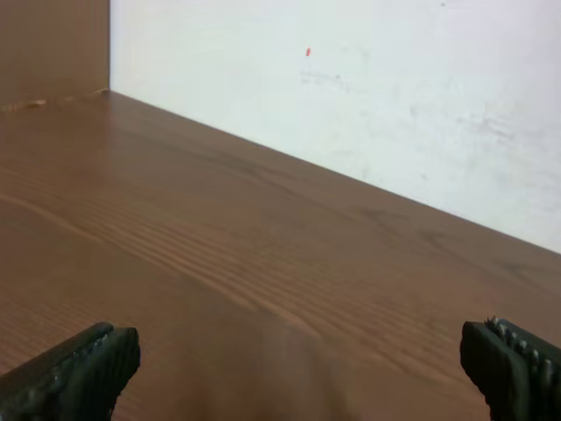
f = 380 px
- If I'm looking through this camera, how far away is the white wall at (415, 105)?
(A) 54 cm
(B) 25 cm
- A
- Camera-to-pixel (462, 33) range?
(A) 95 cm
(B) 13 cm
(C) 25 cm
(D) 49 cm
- D
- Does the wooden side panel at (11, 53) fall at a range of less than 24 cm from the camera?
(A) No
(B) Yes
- A
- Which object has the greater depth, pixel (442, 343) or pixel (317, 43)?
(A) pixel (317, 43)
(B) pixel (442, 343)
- A
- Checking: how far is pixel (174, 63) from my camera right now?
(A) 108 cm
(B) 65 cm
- B
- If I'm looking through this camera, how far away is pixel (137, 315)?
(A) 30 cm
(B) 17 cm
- A
